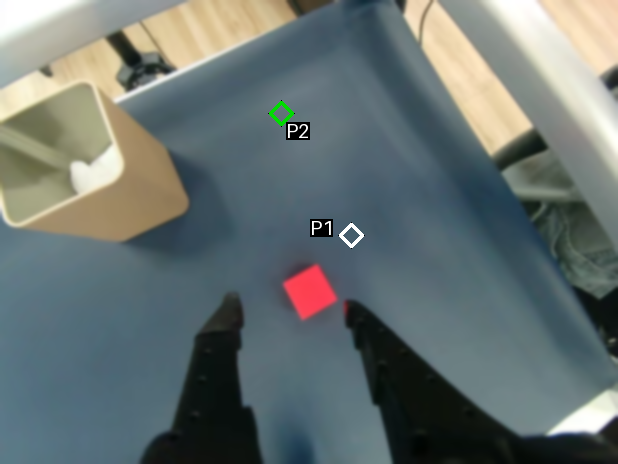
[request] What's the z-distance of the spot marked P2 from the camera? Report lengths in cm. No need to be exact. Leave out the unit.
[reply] 20
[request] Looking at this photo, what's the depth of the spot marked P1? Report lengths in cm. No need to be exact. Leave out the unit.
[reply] 19
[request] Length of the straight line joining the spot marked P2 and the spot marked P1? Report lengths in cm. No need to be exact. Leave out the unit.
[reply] 12
